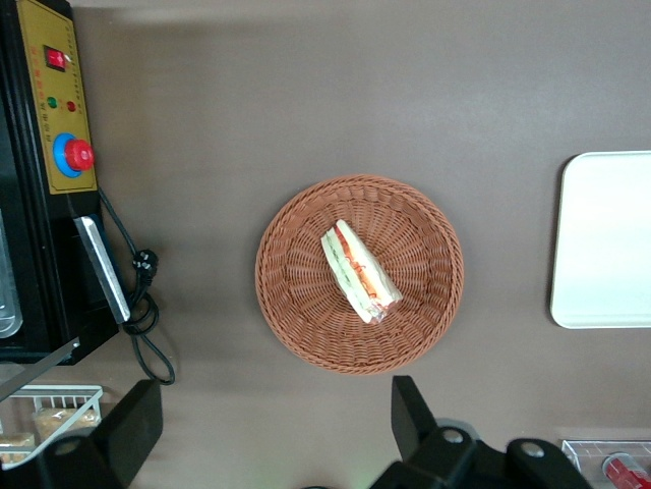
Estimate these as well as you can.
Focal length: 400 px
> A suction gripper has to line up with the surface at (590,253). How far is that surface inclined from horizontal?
about 0°
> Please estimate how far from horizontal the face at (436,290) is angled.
about 56°
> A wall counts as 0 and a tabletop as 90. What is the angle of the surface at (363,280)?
about 48°
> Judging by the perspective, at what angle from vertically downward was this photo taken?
about 12°
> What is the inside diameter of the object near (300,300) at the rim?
about 274 millimeters
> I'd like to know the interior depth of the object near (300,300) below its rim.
about 44 millimeters
